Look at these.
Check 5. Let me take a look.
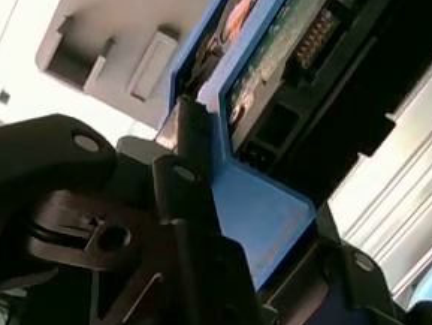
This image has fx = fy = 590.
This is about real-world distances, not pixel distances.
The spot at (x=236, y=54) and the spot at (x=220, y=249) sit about 3.2 inches from each other.
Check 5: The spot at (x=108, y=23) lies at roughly 17.2 inches from the camera.
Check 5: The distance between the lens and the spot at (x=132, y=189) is 4.5 inches.
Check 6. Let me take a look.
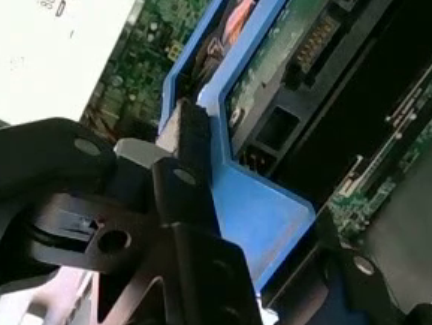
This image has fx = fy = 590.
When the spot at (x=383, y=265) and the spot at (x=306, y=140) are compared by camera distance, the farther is the spot at (x=383, y=265).
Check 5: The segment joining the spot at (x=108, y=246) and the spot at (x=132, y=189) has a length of 0.5 inches.
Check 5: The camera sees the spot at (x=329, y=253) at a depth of 5.1 inches.
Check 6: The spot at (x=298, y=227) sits 5.1 inches from the camera.
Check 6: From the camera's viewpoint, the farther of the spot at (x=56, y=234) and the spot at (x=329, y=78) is the spot at (x=329, y=78).
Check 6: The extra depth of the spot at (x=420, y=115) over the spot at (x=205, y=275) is 14.7 inches.
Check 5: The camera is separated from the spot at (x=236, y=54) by 6.4 inches.
